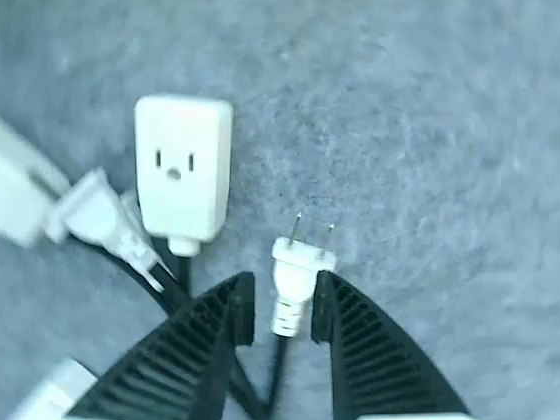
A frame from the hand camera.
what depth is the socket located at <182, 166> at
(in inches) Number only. 6.1
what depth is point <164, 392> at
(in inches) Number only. 3.3
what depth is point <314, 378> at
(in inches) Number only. 7.6
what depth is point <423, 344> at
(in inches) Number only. 7.1
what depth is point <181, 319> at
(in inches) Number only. 4.1
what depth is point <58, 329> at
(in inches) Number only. 8.2
